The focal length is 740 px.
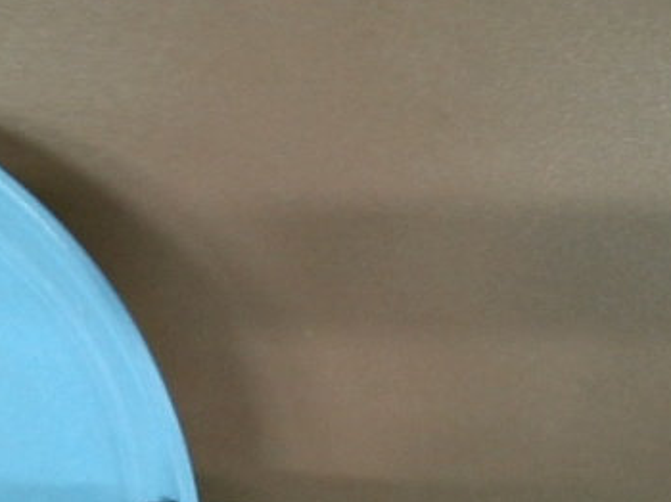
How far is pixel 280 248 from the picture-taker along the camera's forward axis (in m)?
0.174

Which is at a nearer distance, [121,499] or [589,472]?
[121,499]

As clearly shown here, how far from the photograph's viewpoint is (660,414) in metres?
0.189

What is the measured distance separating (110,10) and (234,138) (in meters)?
0.040

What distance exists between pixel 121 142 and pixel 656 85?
123 millimetres

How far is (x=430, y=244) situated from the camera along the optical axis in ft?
0.585

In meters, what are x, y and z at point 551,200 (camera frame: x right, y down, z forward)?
(0.049, -0.012, 0.180)

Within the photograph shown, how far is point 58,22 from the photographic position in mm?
164

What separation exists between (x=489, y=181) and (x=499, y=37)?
0.032 meters

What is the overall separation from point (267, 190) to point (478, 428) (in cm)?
7.7

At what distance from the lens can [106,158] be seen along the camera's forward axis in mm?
168

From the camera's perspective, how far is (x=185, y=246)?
0.563ft

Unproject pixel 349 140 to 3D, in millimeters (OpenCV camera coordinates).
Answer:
(3, -25, 174)

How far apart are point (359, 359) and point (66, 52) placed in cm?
9.9

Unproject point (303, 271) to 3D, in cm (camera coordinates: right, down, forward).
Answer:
(-0.8, 0.5, 17.5)

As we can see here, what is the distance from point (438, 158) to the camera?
176 millimetres

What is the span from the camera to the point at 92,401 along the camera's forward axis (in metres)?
0.166

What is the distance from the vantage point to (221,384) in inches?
6.92

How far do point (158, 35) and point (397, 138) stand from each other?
2.35 inches
